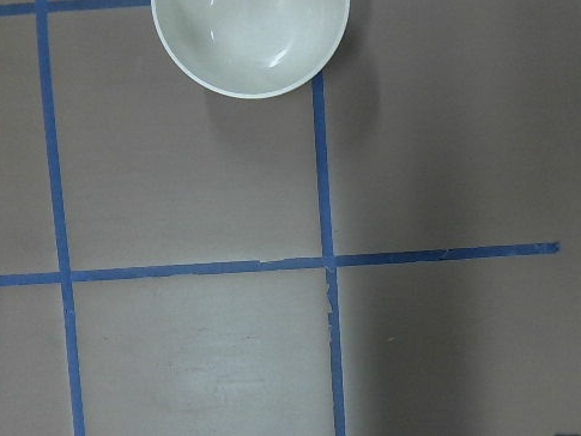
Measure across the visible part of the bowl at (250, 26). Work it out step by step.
True size ≈ 14.1 cm
Edges: (156, 29), (344, 29)
Size in the image = 344 - 156 = 188 px
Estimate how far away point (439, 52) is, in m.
0.487
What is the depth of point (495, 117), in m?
0.491
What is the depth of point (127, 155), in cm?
49.5
